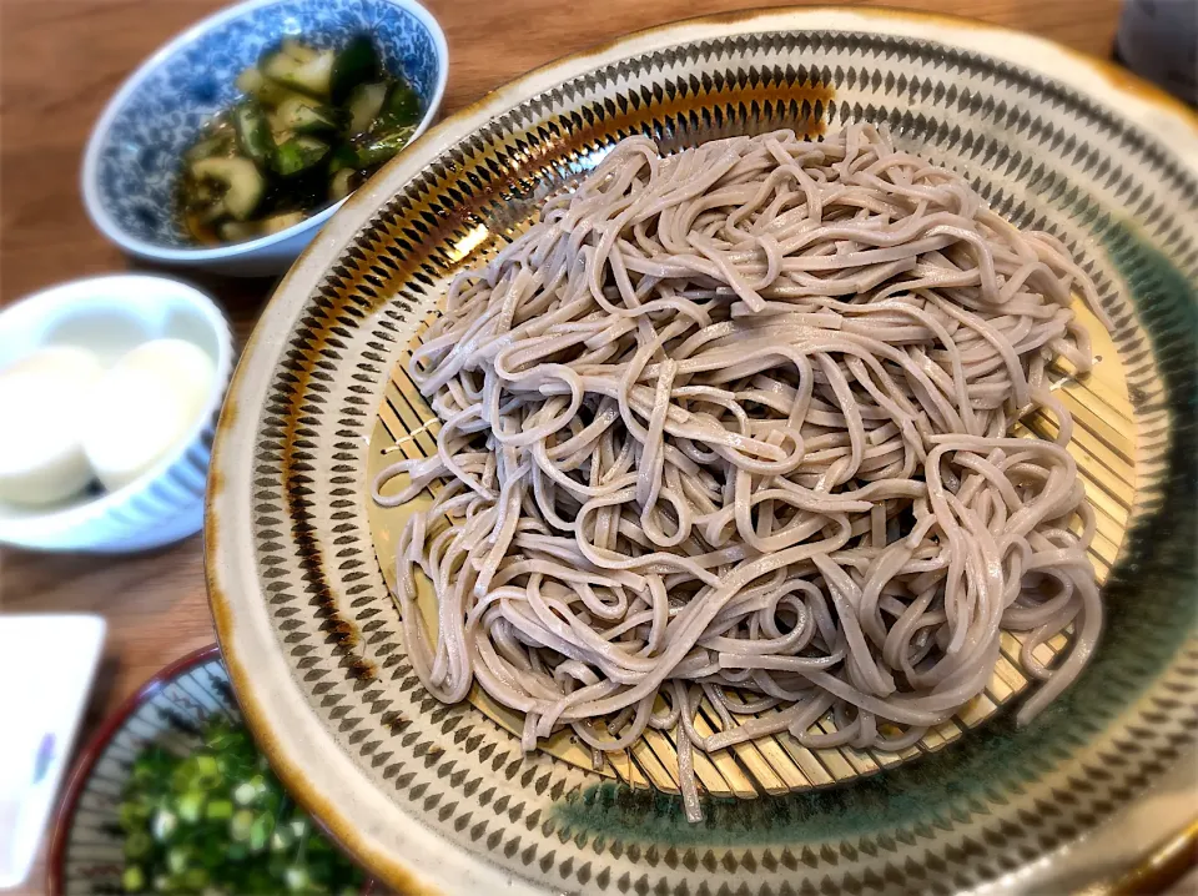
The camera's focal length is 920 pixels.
Measured point to point, the cold soba noodle near <749, 451> and the bamboo draining mat near <784, 753> are 6.8 centimetres apart.
Measured point to point, the spot at pixel <552, 399> and the spot at pixel <1028, 605> are 12.1 centimetres apart.
Measured point to point, the spot at pixel <428, 749> and the spot at pixel <790, 92> are 20.6 centimetres apart.
Relative to the camera, the spot at pixel <790, 92> is deeper than the cold soba noodle near <749, 451> by 6.1 centimetres.
The depth of the bamboo draining mat is 20.4 centimetres.
